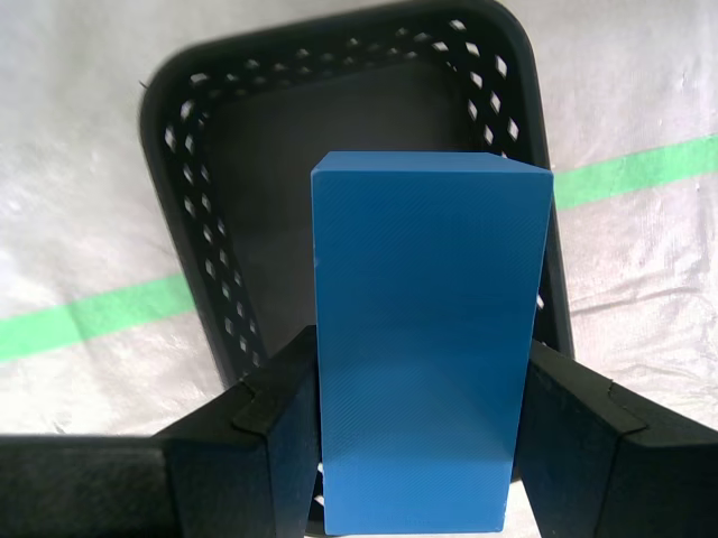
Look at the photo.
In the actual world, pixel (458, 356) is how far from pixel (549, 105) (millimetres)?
184 mm
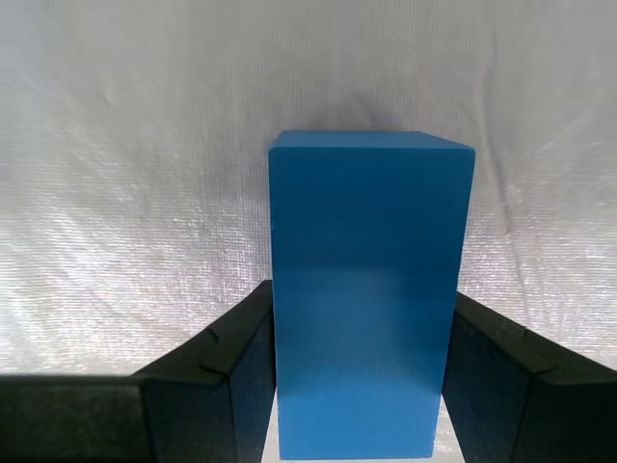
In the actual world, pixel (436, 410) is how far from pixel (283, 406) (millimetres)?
38 mm
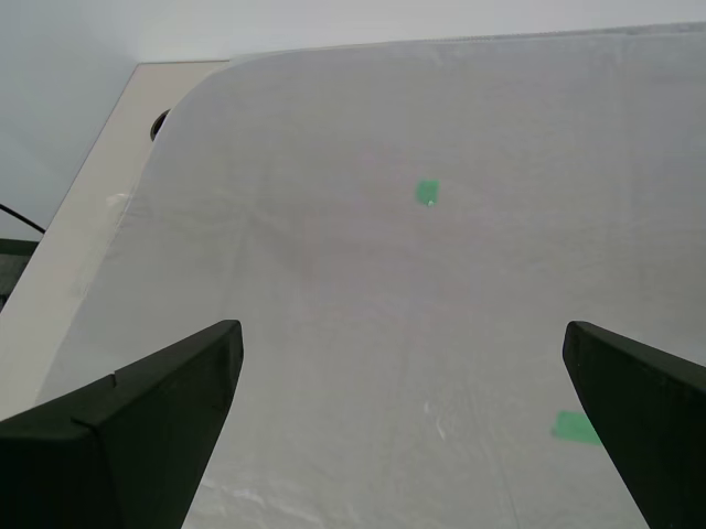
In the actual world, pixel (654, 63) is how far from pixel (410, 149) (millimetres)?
250 mm
